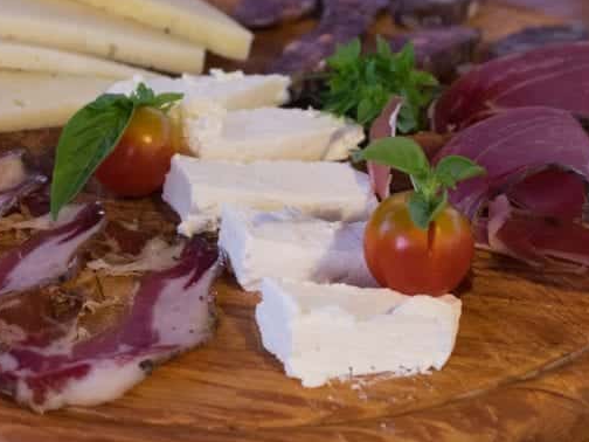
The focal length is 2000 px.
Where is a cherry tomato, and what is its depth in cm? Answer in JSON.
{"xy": [417, 248], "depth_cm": 56.1}
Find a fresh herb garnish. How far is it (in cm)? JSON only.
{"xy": [96, 138], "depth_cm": 61.5}
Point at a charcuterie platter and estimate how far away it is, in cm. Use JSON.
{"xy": [196, 280], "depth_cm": 58.3}
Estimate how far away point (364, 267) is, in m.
0.588
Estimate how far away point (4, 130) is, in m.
0.686
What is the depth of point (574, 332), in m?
0.571
